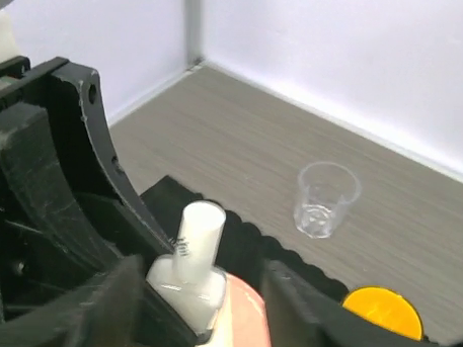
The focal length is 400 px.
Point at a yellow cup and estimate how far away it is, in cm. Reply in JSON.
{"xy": [380, 306], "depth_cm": 46.8}
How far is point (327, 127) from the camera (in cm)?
75.6
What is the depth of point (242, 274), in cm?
55.2
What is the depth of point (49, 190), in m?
0.123
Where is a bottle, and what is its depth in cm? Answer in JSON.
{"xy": [186, 278], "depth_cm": 16.0}
